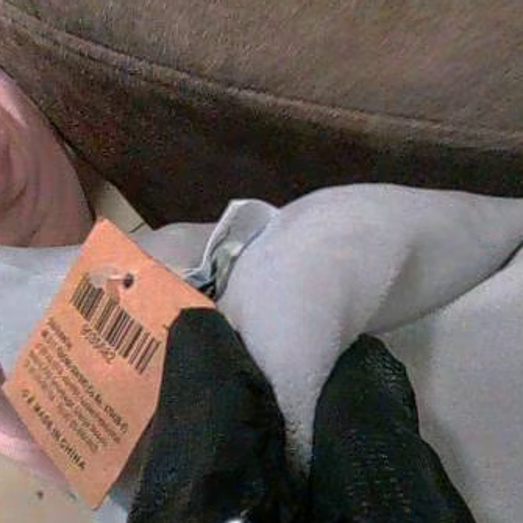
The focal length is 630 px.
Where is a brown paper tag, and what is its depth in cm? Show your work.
Pixel: (96, 355)
Endpoints: (47, 454), (158, 262)
Size in pixels = √((158 - 47)² + (454 - 262)²) = 222 px
Actual size ≈ 4.3 cm
Distance = focal length × actual size / size in pixels = 630 × 4.3 / 222 = 12.2 cm
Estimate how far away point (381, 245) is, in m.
0.097
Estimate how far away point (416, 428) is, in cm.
6.9
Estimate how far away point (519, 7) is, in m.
0.136
